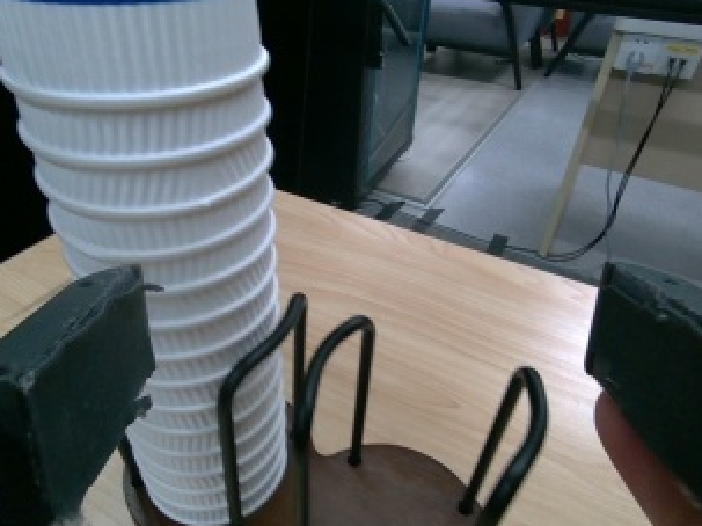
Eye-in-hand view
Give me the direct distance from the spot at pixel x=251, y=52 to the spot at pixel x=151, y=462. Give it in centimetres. They're about 18.6 centimetres apart.
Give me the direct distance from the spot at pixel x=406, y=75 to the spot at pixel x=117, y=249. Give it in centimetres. They're about 182.3 centimetres apart.
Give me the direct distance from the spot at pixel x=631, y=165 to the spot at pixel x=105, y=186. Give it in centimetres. They're about 146.4 centimetres apart.
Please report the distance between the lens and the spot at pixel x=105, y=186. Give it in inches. It's 5.4 inches away.
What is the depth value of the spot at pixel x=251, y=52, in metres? The camera is 0.145 metres from the spot at pixel x=251, y=52.
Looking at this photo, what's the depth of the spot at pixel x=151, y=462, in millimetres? 228 millimetres or so.
